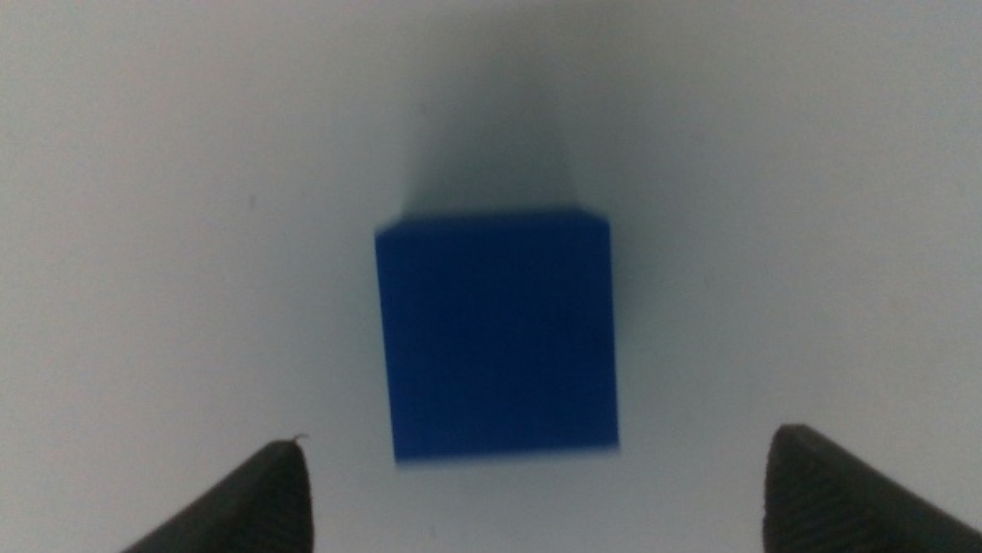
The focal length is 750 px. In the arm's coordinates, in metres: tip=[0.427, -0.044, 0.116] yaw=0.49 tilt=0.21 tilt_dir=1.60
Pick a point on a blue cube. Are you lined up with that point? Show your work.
Blue cube: at (499, 336)
Spot straight below the gripper: (509, 400)
Error right in the picture ≈ -0.002 m
Error up in the picture ≈ 0.016 m
Picture right, in the arm's axes = (cos(yaw), sin(yaw)) = (cos(0.49), sin(0.49)) = (0.882, 0.471)
Picture up, in the arm's axes = (-sin(yaw), cos(yaw)) = (-0.471, 0.882)
Move = error right × picture right + error up × picture up = -0.002 × (0.882, 0.471) + 0.016 × (-0.471, 0.882) = (-0.009, 0.013) m
Target = tip + move = (0.427, -0.044) + (-0.009, 0.013) = (0.418, -0.031) m
Distance to move = √((-0.009)² + 0.013²) = 0.016 m
Lined up (within 0.02 m)? 0.016 < 0.02, so yes
